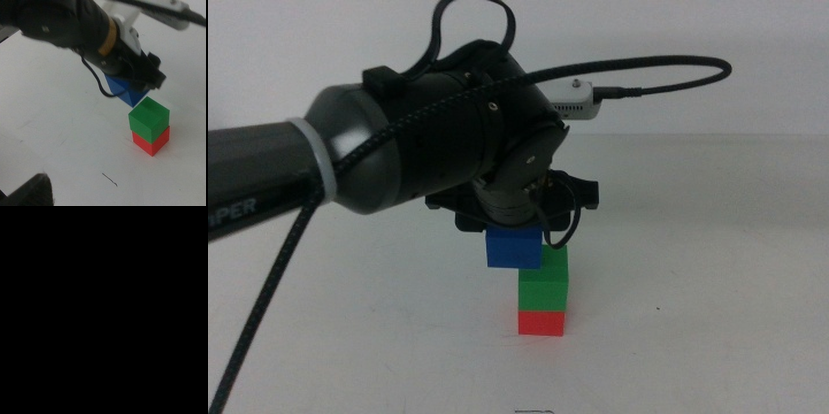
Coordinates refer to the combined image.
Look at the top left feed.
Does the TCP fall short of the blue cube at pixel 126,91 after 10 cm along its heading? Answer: Yep.
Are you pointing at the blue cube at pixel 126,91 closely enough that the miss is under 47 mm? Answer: Yep.
